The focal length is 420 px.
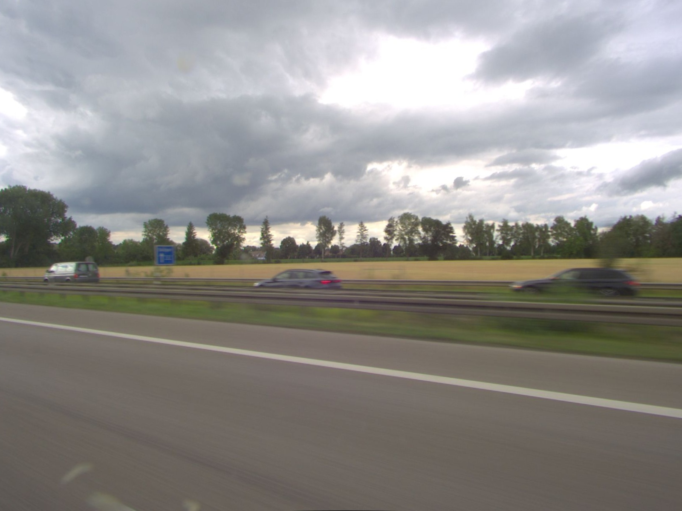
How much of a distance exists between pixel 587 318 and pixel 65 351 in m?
9.54

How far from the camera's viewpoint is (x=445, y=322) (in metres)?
12.9

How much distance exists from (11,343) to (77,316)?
201 inches

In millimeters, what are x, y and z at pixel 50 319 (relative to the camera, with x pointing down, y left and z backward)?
(1824, 8587, -12369)

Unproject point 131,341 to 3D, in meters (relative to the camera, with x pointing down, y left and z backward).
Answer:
(1.72, 4.32, -8.64)

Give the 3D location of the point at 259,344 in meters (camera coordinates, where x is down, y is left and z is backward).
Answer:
(1.69, 1.62, -8.27)

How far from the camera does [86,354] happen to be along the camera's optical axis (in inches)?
289

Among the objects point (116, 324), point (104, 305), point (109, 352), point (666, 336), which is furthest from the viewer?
point (104, 305)

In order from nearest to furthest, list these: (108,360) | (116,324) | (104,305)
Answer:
(108,360), (116,324), (104,305)

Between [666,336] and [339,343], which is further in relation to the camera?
[666,336]

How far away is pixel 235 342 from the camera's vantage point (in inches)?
331

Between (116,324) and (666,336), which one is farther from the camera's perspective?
(116,324)

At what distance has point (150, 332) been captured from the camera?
32.3 ft

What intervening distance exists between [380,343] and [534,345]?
2877mm

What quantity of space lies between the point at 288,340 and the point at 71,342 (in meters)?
4.40

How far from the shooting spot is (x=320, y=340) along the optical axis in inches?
344

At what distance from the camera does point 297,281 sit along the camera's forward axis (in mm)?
19235

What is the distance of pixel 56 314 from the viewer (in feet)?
45.3

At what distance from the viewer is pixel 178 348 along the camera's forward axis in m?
7.85

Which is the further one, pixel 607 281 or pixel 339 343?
pixel 607 281

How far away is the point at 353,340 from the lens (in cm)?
861

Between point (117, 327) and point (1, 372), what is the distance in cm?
473

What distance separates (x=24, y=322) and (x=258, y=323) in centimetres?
689
